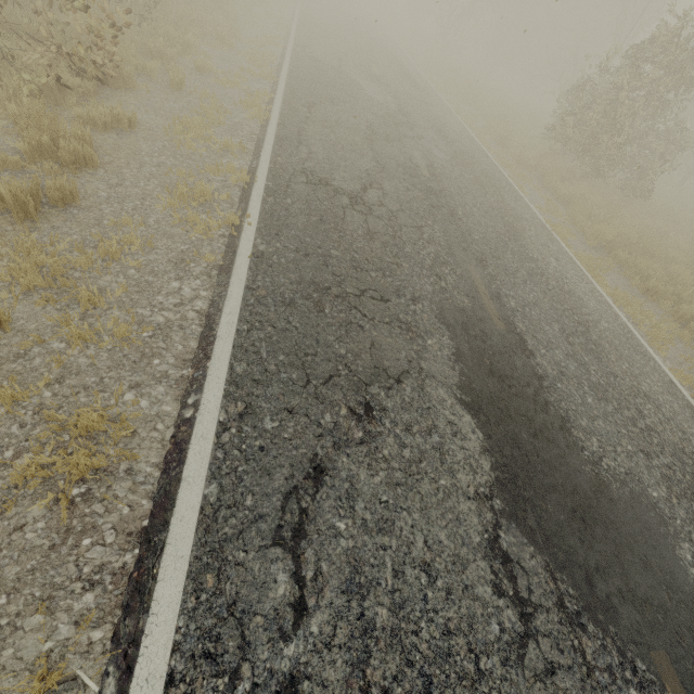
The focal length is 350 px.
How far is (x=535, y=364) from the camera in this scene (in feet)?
15.4

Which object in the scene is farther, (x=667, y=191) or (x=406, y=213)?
(x=667, y=191)

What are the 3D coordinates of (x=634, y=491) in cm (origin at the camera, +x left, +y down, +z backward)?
(-312, 157, -377)

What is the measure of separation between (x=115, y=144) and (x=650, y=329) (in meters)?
10.6

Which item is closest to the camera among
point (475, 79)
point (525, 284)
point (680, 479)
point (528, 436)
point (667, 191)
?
point (528, 436)

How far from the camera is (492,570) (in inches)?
107

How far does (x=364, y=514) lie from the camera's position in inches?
108

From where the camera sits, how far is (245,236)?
15.3 feet

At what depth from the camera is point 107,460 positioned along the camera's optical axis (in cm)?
260

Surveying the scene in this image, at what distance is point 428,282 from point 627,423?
319 centimetres

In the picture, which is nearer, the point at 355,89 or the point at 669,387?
the point at 669,387

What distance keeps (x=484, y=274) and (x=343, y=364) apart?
3.54 metres

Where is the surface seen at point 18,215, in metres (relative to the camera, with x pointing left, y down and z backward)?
(3.57, -1.43, -3.77)

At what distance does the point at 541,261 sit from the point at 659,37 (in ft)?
29.7

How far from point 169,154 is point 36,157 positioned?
70.3 inches

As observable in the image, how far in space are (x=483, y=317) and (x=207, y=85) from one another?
849 cm

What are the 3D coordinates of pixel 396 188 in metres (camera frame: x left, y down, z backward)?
(-1.02, -3.27, -7.15)

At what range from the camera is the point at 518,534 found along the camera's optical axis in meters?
3.00

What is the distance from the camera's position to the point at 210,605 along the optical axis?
214 centimetres

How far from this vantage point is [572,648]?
2.54m

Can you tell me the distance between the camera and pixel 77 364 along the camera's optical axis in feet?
9.86

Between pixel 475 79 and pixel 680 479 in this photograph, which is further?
pixel 475 79

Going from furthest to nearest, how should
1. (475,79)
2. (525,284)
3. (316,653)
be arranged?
(475,79) > (525,284) > (316,653)
